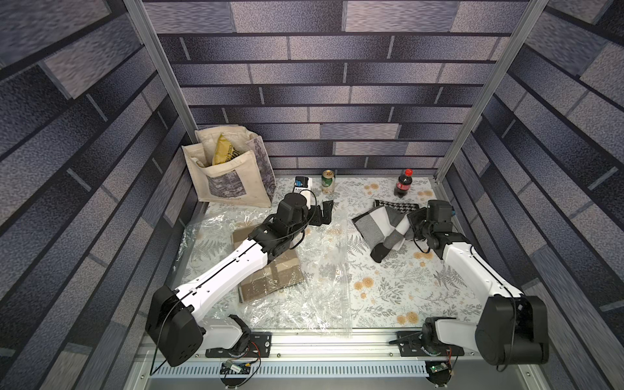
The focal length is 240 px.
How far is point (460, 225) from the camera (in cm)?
110.7
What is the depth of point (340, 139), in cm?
111.0
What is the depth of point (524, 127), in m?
0.76
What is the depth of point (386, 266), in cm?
92.7
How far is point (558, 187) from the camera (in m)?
0.65
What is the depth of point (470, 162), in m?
1.03
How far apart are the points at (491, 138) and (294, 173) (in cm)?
87.1
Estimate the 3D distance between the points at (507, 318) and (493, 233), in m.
0.60
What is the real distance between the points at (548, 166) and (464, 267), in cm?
43.7
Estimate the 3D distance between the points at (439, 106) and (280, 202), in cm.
83.3
